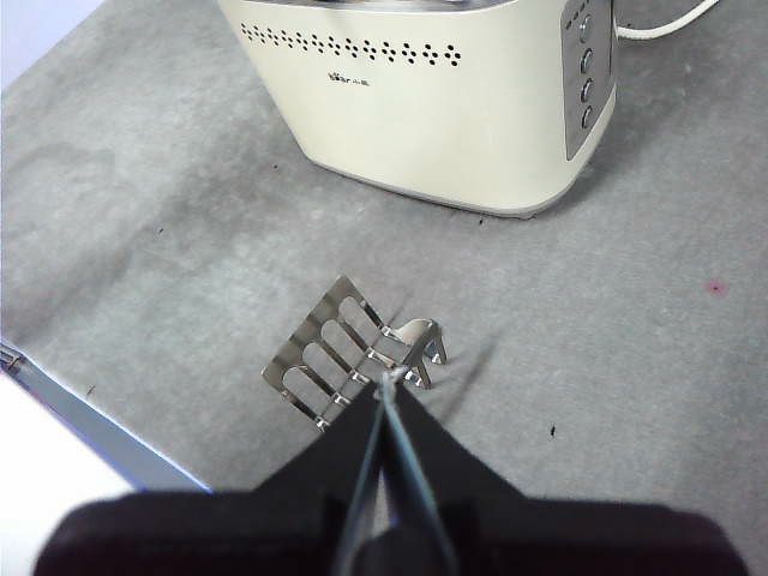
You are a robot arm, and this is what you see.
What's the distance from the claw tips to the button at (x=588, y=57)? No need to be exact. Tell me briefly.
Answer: Looks like 10 inches.
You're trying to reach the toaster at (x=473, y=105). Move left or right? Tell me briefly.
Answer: The toaster at (x=473, y=105)? right.
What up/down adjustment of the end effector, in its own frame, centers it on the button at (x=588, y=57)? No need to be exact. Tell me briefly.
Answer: It's 3 inches up.
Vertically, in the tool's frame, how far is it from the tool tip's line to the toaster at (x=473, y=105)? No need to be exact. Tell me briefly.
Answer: The toaster at (x=473, y=105) is 2 inches up.
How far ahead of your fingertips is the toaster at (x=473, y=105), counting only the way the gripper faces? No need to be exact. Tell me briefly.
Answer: 8 inches more.
